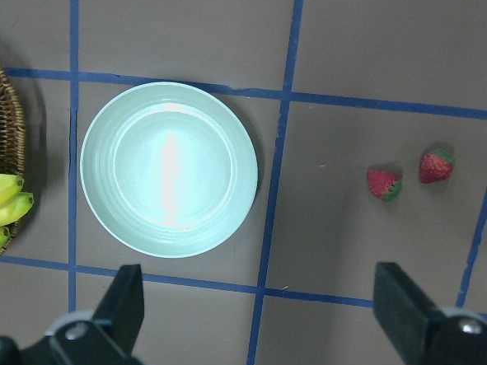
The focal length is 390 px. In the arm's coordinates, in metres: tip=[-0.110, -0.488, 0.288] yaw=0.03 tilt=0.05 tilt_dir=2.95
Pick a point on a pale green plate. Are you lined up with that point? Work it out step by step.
Pale green plate: pixel (169, 170)
Going straight down, the gripper lands at: (258, 166)
Offset right in the image ~ -0.102 m
Offset up in the image ~ -0.007 m
Image right, in the arm's axes = (cos(yaw), sin(yaw)) = (cos(0.03), sin(0.03)) = (1.000, 0.030)
Image up, in the arm's axes = (-sin(yaw), cos(yaw)) = (-0.030, 1.000)
Move = offset right * image right + offset up * image up = -0.102 * (1.000, 0.030) + (-0.007) * (-0.030, 1.000) = (-0.102, -0.010) m
Target = tip + move = (-0.110, -0.488) + (-0.102, -0.010) = (-0.212, -0.498) m
Length of the move = sqrt((-0.102)**2 + (-0.010)**2) = 0.102 m
Lined up (within 0.02 m)? 0.102 >= 0.02, so no
